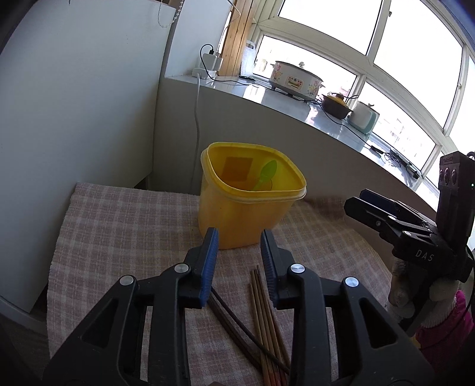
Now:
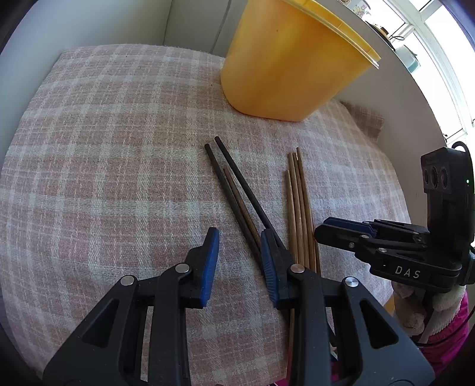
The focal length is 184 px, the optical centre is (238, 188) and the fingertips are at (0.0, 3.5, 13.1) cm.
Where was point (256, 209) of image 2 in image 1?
[228, 311]
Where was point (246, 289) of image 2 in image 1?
[229, 356]
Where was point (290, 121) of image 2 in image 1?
[252, 244]
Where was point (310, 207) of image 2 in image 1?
[267, 302]
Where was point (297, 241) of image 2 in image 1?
[260, 326]
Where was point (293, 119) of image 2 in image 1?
[252, 244]
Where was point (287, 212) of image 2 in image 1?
[251, 309]
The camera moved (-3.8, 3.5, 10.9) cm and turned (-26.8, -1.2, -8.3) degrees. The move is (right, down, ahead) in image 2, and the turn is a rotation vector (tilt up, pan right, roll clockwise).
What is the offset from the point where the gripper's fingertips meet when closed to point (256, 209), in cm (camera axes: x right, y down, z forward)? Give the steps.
Match in image 1: (228, 311)
Lens distortion: too large to triangulate
Depth ≈ 14.1 cm
Right of the camera = (x − centre x) × depth / focal length = (256 − 238) × 14.1 / 184 = 1.4 cm
Down from the camera = (y − centre y) × depth / focal length = (209 − 188) × 14.1 / 184 = 1.6 cm
Offset = (right, down, depth) − fingertips = (1.4, 1.6, 14.1) − (0.0, 3.5, 13.1) = (1.4, -1.9, 1.0) cm
Would closing now pinch that exact spot? maybe
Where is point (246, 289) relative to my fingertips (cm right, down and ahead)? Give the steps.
Match in image 1: (229, 356)
Lens distortion: too large to triangulate
Depth ≈ 12.3 cm
Right of the camera ≈ 0.6 cm
Down from the camera ≈ 7.7 cm
Offset = (right, down, depth) − fingertips = (0.6, 7.7, 12.3) − (0.0, 3.5, 13.1) = (0.6, 4.2, -0.8) cm
Would closing now pinch that exact spot? no
